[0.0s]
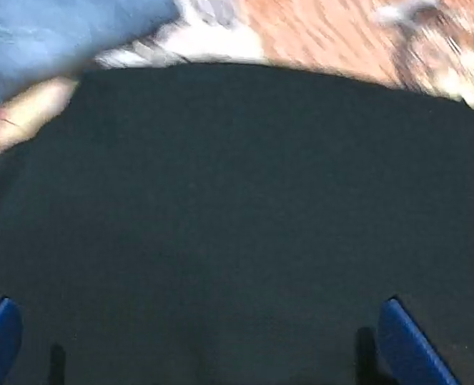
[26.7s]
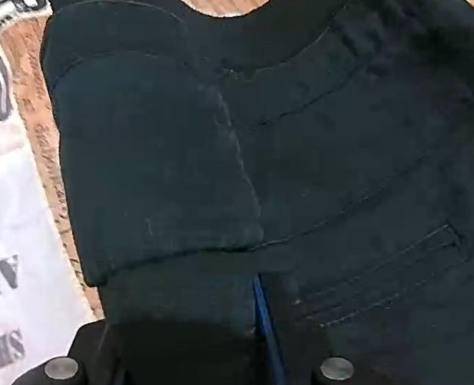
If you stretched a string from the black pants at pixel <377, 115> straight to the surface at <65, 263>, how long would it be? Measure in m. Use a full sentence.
The surface at <65, 263> lies at a distance from the black pants at pixel <377, 115> of about 0.148 metres.
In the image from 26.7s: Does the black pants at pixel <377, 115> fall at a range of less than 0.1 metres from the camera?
no
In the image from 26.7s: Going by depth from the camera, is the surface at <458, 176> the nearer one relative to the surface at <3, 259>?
yes
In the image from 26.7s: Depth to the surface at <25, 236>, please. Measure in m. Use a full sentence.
Relative to the camera, the surface at <25, 236> sits at a depth of 0.190 metres.
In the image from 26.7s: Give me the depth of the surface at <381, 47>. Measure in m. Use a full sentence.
The camera is separated from the surface at <381, 47> by 0.159 metres.
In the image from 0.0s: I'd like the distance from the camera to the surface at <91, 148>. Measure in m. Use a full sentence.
The surface at <91, 148> has a depth from the camera of 0.192 metres.
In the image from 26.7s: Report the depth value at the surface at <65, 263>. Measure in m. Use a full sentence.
The surface at <65, 263> is at a depth of 0.187 metres.
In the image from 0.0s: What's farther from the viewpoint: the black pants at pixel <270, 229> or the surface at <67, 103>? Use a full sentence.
Of the black pants at pixel <270, 229> and the surface at <67, 103>, the one farther from the camera is the surface at <67, 103>.
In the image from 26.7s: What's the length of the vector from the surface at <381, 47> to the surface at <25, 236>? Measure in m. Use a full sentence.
distance from the surface at <381, 47> to the surface at <25, 236> is roughly 0.177 metres
